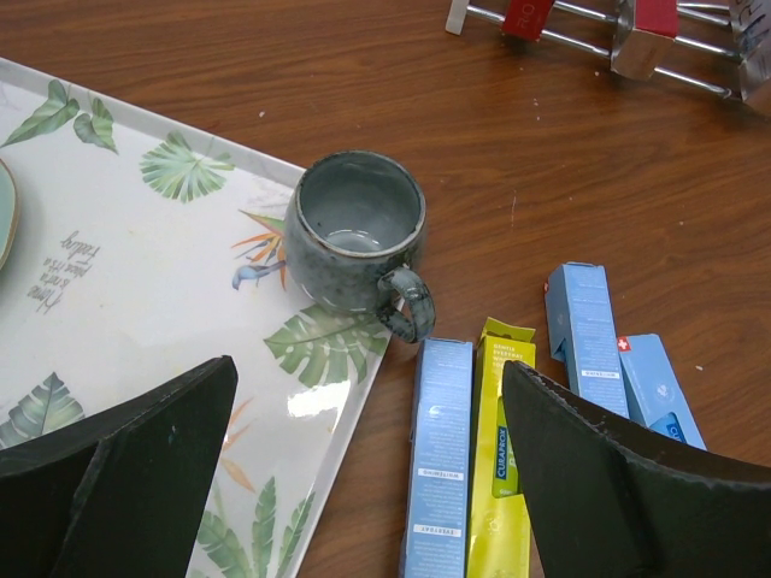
Would taping a card over the left half of the image leave the blue box near x=580, y=313 mostly uncovered?
=> yes
Moving the blue box near x=580, y=313 away from the photo's centre by pushing: which side is the pusher on, left or right?
=> left
